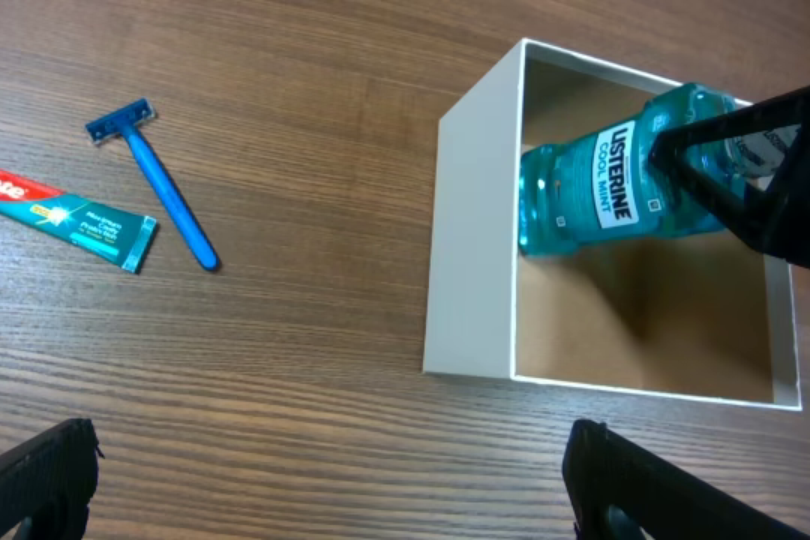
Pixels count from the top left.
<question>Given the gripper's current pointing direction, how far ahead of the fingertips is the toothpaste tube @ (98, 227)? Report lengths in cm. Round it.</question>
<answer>19 cm</answer>
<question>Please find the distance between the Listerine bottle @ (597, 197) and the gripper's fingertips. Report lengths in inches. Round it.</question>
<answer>9 in</answer>
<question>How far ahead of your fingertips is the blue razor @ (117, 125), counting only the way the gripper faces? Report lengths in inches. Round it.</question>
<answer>9 in</answer>
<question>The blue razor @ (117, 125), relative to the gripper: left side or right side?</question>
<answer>Left</answer>
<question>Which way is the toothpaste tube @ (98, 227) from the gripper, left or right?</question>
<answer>Left</answer>
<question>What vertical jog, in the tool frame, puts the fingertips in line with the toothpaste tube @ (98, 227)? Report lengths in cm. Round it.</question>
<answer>Down 3 cm</answer>
